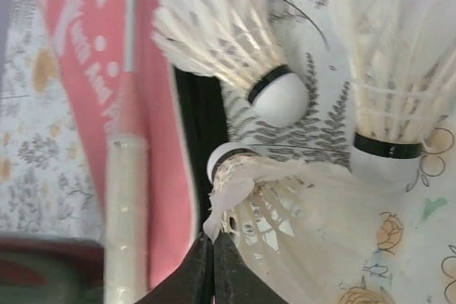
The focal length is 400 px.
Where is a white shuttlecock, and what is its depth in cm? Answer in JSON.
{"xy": [214, 39], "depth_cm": 19.0}
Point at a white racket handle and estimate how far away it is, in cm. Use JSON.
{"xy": [127, 169], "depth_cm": 24.6}
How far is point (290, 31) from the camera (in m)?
0.21
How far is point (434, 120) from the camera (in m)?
0.15
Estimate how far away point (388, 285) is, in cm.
17.4
